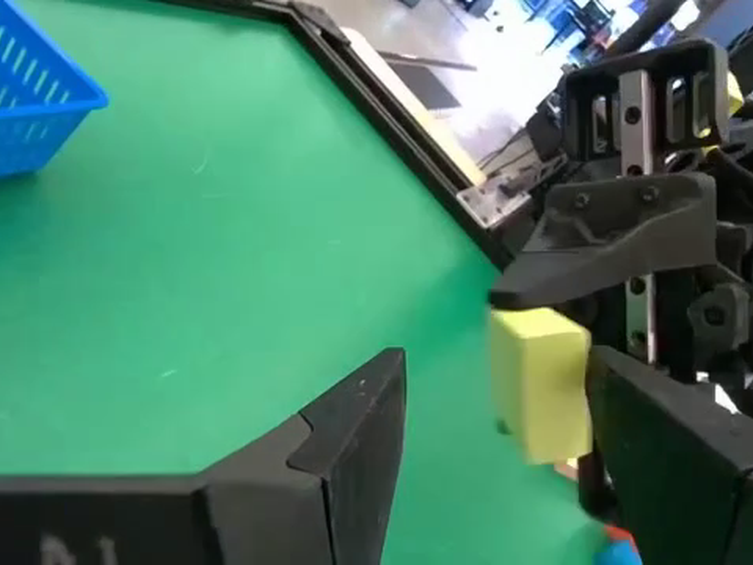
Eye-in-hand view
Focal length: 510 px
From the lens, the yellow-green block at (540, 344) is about 12 cm away.
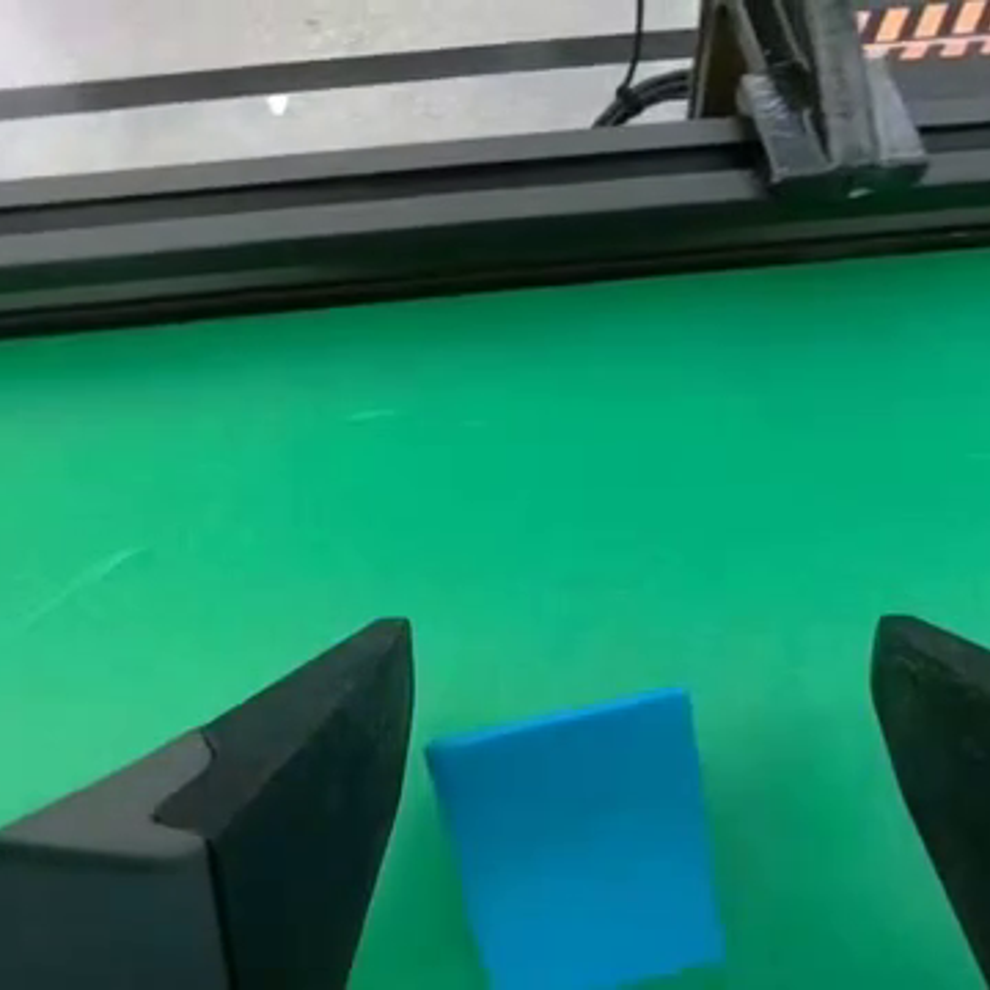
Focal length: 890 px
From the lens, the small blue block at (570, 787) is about 10 cm away.
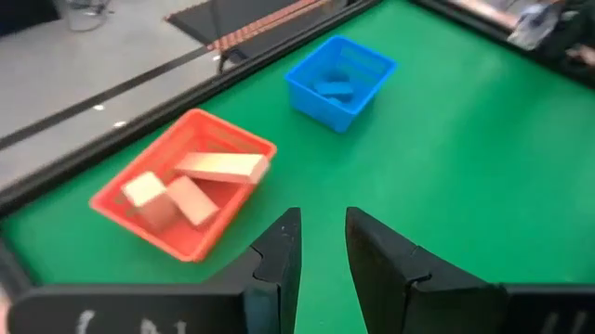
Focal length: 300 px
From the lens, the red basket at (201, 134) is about 37 cm away.
